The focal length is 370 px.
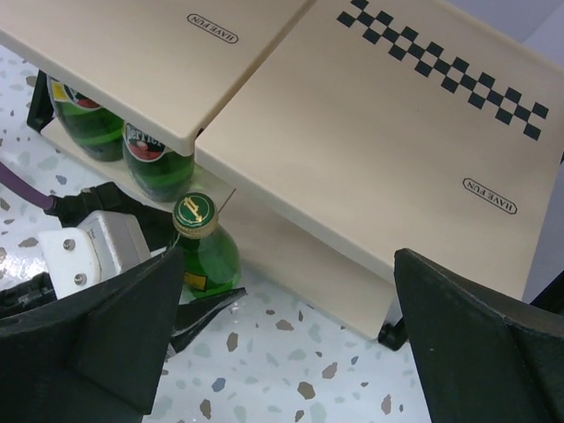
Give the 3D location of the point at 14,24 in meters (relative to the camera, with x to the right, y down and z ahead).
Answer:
(-0.174, -0.121, 0.239)

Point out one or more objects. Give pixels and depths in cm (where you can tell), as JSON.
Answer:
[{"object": "shelf", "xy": [386, 144], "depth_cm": 25.2}, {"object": "green glass bottle", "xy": [208, 253]}]

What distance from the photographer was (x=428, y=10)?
1.008ft

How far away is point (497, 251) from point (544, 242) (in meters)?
0.27

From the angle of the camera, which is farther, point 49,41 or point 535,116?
point 535,116

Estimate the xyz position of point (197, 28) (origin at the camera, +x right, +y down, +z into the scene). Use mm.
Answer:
(-61, -132, 262)

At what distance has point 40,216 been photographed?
426 mm

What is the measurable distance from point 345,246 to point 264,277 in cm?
22.9

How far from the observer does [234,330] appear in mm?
414

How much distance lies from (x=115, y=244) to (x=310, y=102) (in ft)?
0.51

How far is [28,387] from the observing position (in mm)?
64

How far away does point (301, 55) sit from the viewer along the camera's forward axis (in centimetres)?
26.8

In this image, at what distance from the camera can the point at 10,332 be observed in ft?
0.22

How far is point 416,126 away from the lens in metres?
0.26

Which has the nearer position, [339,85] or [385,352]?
[339,85]

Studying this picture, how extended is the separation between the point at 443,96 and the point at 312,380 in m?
0.32

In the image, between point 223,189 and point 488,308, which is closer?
point 488,308

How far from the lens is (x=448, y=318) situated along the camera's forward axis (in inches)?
3.78
